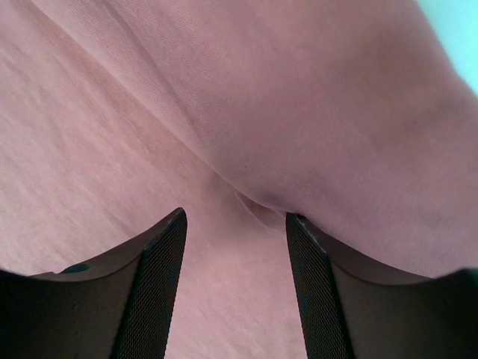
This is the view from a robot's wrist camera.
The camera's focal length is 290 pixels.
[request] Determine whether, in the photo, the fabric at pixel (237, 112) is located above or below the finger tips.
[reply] above
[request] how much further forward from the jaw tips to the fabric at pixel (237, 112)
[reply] 3.4 centimeters
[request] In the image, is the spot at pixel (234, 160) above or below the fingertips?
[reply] above
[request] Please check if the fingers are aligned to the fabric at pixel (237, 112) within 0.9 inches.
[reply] no
